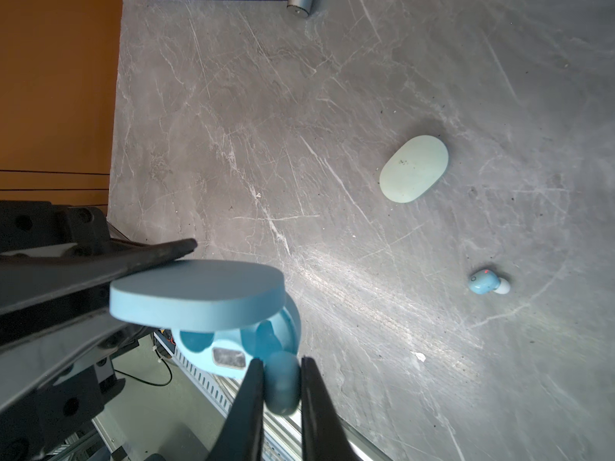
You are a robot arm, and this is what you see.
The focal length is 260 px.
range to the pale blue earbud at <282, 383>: 84 millimeters.
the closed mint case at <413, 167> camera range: 230 millimeters.
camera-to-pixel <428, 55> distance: 238 millimeters.
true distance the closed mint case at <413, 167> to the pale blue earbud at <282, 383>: 200 millimeters.
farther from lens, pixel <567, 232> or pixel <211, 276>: Pixel <567, 232>.
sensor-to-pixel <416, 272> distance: 266 millimeters.
